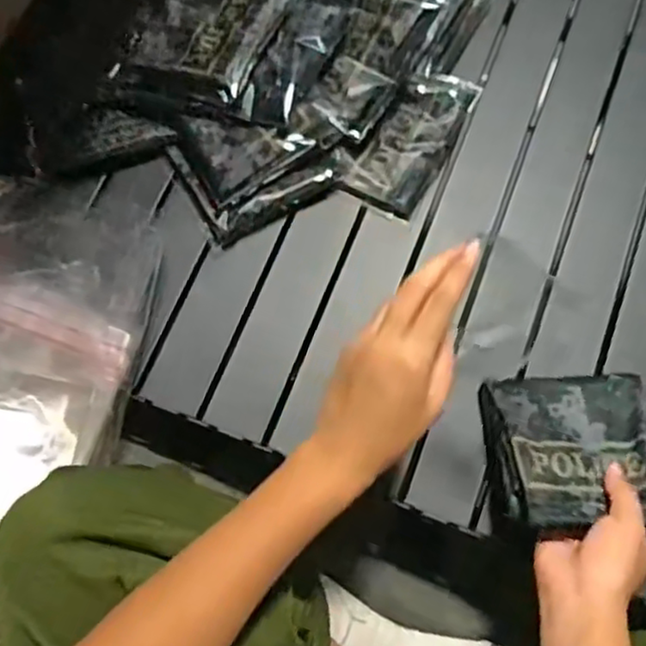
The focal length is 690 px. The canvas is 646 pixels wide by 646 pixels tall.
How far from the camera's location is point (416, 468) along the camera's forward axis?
55.0cm

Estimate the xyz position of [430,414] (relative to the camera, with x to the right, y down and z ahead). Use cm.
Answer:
(6.5, 5.6, 42.0)

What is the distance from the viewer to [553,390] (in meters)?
0.556

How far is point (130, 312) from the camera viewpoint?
550mm

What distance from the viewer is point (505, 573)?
58.7 centimetres

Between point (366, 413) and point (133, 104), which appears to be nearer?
point (366, 413)

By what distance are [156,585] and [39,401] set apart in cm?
24.0

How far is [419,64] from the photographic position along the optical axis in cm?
63.5

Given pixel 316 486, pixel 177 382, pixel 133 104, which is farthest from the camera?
pixel 133 104

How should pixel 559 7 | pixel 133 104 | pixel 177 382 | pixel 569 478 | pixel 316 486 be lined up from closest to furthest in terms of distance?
1. pixel 316 486
2. pixel 569 478
3. pixel 177 382
4. pixel 133 104
5. pixel 559 7

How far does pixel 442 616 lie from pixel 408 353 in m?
0.299

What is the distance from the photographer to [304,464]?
40.5cm

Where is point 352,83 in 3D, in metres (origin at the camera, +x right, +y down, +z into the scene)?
(0.026, -0.213, 0.619)

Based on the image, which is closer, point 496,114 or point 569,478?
point 569,478

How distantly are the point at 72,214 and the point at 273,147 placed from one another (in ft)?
0.603

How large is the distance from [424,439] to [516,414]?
2.92 inches

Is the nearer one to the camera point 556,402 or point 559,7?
point 556,402

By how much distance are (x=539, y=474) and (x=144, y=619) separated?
0.296 metres

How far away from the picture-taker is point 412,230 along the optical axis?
0.621 meters

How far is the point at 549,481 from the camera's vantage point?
1.653ft

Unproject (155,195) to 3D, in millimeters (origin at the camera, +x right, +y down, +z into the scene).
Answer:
(-155, -117, 629)

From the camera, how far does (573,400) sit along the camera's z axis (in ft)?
1.803

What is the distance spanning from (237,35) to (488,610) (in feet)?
1.771
